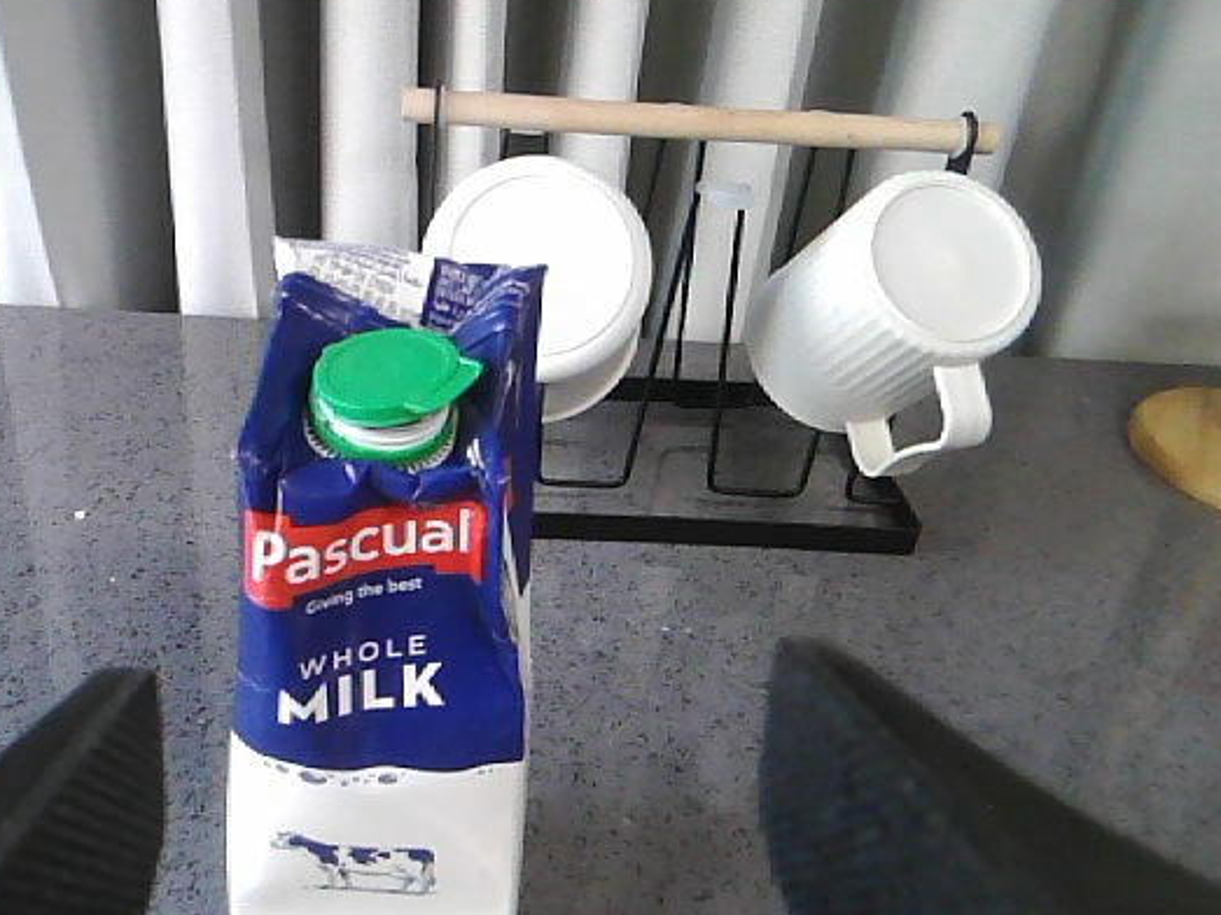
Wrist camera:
Could you tell me whether the cup at (921, 283) would fit into a gap 3.3 inches wide? no
